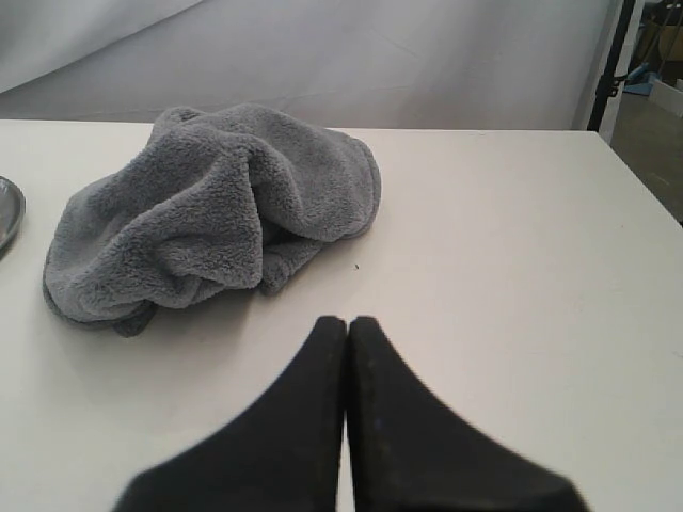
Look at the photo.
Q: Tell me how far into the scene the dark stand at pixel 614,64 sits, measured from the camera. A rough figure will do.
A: ~109 cm.
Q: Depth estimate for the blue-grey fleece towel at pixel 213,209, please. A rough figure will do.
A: ~32 cm.
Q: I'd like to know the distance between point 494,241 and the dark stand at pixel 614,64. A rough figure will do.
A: ~82 cm.
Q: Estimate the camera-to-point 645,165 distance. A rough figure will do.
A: ~253 cm.
